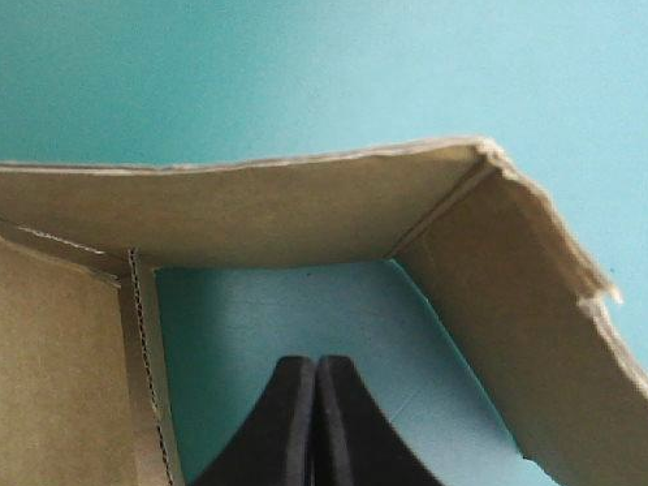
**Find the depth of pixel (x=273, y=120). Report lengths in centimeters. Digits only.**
27.9

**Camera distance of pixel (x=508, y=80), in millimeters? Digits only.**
278

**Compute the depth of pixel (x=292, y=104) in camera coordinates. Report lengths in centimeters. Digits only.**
27.9

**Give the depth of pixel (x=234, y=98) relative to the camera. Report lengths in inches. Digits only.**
11.0

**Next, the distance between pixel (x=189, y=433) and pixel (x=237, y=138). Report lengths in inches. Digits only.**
4.9

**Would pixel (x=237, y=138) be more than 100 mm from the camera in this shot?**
Yes.

